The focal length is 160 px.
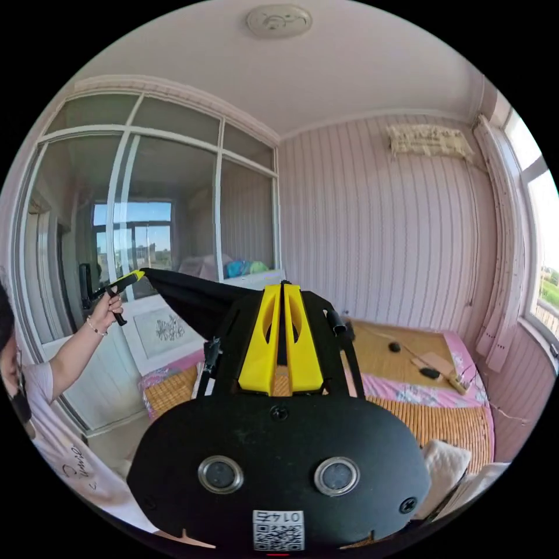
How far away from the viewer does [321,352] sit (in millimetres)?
69

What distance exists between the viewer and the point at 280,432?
1.50 inches

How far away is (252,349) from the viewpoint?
2.80 inches

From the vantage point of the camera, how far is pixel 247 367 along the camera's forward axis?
64mm

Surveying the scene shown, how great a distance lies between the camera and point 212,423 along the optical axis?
39 millimetres

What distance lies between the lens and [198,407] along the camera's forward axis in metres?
0.043

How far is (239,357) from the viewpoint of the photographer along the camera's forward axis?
0.222 feet

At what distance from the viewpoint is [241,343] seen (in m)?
0.074

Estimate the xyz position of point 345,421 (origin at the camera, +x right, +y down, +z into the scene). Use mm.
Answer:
(22, 44, 39)

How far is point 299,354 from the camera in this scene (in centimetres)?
7.0
